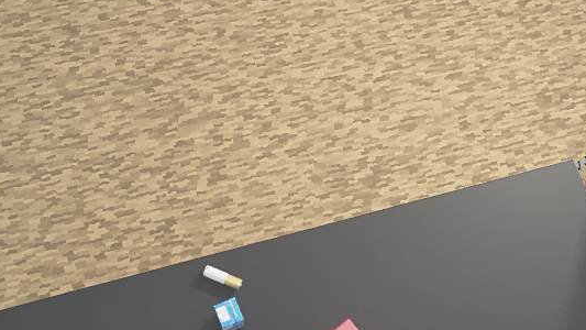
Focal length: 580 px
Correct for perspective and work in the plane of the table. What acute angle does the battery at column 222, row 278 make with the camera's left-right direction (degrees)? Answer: 22°
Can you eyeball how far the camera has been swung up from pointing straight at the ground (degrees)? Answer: 22°
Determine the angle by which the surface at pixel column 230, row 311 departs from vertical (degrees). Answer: 90°
